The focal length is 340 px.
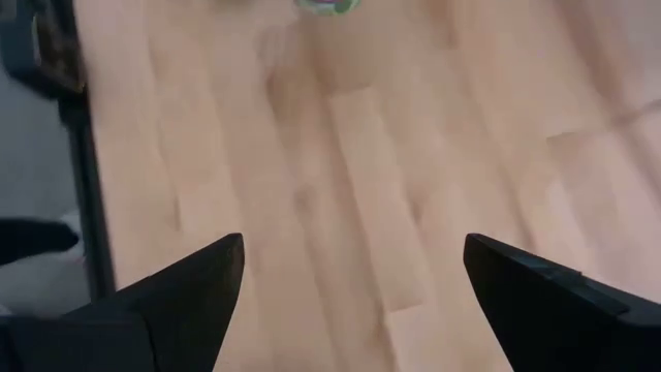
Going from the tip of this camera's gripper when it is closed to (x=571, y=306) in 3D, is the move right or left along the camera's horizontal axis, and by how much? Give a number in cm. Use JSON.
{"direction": "right", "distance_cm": 3.8}

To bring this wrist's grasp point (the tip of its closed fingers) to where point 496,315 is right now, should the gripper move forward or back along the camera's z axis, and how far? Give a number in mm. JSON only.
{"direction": "back", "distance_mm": 19}

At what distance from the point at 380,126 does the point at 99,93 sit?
243 millimetres

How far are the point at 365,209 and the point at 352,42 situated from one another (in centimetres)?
15.4

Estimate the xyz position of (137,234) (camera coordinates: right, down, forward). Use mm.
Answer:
(-148, 35, 261)

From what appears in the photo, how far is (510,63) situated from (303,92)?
0.646 feet

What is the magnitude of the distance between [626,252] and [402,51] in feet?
0.85

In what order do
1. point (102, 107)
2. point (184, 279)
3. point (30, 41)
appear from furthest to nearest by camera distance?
point (102, 107), point (30, 41), point (184, 279)

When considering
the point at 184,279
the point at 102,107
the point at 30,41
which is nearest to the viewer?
the point at 184,279

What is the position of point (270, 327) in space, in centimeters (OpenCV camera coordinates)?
(-4.3, 10.5, 25.2)

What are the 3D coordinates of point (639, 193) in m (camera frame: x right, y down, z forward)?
(0.278, 0.004, 0.292)

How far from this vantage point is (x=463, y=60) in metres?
0.31

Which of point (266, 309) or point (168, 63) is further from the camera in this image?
point (168, 63)

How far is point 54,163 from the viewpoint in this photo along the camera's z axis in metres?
0.27

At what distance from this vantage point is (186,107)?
28.4 centimetres

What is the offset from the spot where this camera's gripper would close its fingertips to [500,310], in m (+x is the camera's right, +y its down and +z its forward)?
(0.036, 0.014, -0.021)

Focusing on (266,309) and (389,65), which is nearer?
(266,309)

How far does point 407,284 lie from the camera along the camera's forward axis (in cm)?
26.4

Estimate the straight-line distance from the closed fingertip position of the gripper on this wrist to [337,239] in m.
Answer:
0.16

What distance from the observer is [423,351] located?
0.835 feet

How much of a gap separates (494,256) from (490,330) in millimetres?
212

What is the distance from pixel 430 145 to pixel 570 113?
139 millimetres

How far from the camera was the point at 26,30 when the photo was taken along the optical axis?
0.773 feet

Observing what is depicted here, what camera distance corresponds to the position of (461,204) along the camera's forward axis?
0.918ft

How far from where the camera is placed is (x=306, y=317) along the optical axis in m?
0.26

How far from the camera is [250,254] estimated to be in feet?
0.86
